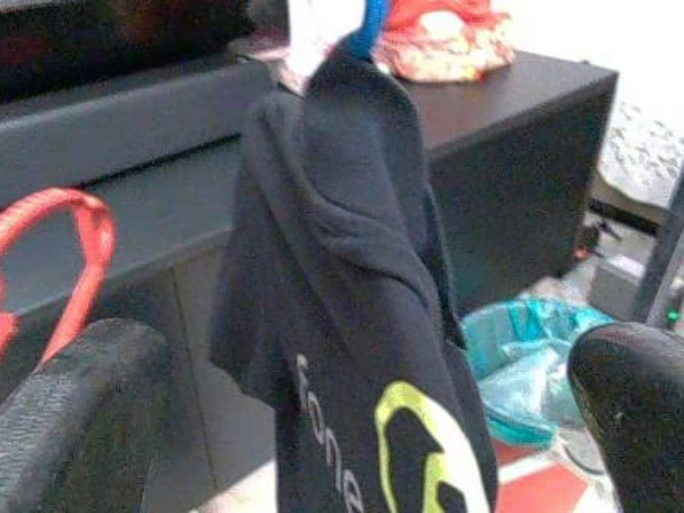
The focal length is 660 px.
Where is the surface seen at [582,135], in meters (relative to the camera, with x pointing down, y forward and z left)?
(-0.180, 0.996, -0.358)

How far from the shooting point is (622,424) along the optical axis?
87mm

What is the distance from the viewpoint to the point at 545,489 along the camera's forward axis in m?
0.875

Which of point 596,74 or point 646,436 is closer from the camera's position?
point 646,436

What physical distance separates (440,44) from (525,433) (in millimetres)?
544

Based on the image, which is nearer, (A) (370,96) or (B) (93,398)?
(B) (93,398)

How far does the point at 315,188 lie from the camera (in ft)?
0.738

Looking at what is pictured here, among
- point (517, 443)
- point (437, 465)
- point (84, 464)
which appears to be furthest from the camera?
point (517, 443)

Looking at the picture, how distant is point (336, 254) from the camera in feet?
0.723

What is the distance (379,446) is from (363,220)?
75 millimetres

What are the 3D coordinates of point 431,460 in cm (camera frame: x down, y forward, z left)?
(5.9, 18.5, -2.6)

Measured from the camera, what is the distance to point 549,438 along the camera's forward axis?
2.550 feet

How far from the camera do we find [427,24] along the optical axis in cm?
94.6

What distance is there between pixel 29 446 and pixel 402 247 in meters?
0.161

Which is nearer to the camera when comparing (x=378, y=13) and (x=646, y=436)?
(x=646, y=436)

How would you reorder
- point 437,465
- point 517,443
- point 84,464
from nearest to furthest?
point 84,464
point 437,465
point 517,443

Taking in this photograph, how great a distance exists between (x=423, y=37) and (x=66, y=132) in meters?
0.524

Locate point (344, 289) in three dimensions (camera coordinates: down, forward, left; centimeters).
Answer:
(1.2, 22.5, -0.1)

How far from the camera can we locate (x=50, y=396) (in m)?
0.070

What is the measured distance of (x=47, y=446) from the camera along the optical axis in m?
0.063

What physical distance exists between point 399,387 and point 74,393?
140mm

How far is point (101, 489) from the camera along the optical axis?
0.230 ft
